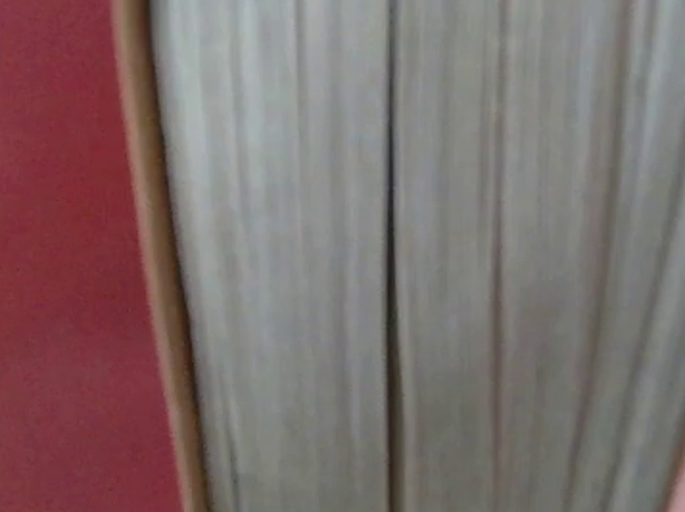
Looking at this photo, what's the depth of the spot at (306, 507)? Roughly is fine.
The spot at (306, 507) lies at roughly 2 inches from the camera.

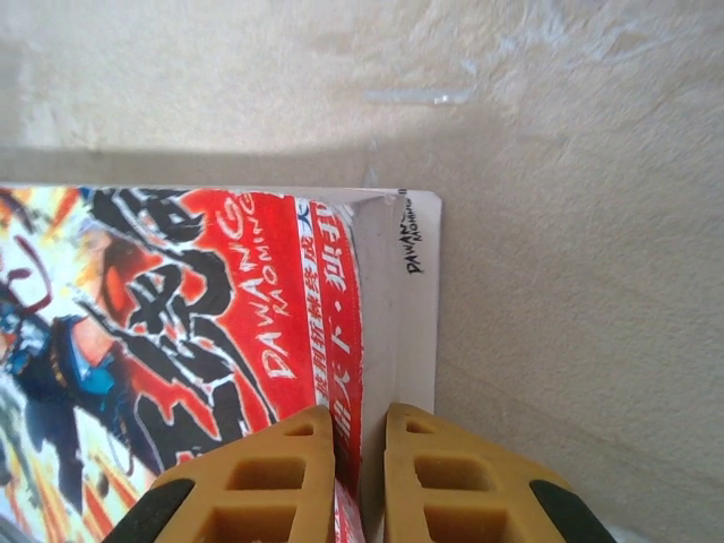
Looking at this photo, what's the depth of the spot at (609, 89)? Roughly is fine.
The spot at (609, 89) lies at roughly 3 inches from the camera.

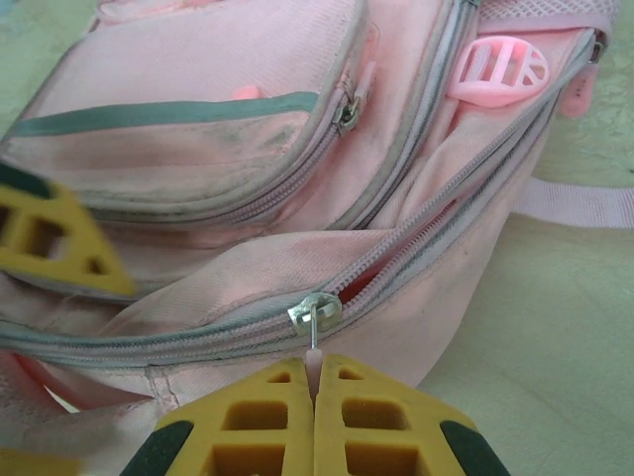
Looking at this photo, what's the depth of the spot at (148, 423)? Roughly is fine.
The spot at (148, 423) lies at roughly 5 inches from the camera.

